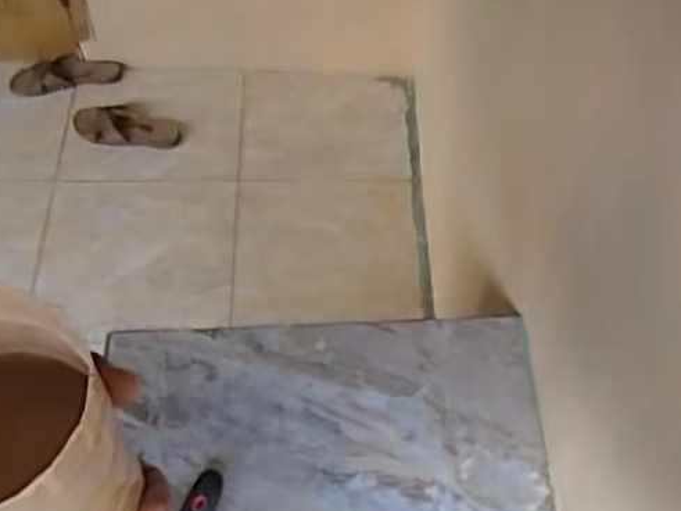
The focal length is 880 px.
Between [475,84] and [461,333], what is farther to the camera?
[475,84]

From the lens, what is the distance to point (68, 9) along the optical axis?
1.80 metres

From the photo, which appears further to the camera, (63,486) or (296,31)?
(296,31)

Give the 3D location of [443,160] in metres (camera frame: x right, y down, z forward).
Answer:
(0.220, -0.203, 1.858)

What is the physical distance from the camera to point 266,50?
6.299ft

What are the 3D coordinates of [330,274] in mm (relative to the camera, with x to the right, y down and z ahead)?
(-17, 36, 1738)

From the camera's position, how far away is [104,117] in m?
1.86

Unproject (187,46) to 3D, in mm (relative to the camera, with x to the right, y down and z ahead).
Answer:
(-327, -451, 1898)

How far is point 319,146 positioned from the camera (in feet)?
6.01

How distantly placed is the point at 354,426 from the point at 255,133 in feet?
3.21

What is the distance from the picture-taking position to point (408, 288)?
171.3cm

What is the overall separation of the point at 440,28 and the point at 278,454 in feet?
3.81

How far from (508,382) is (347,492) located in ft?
0.74

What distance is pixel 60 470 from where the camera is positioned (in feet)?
0.94

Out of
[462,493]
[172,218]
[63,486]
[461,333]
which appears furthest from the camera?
[172,218]

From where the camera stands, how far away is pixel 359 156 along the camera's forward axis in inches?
71.86

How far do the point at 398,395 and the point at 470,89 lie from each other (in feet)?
3.37

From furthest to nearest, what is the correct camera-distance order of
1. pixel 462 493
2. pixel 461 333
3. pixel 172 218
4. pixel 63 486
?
1. pixel 172 218
2. pixel 461 333
3. pixel 462 493
4. pixel 63 486

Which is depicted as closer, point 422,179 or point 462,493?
point 462,493

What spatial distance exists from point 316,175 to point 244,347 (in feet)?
2.75

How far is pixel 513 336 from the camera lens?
1.04 m

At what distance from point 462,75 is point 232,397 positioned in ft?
3.66

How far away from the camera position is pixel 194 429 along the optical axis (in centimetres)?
96.3
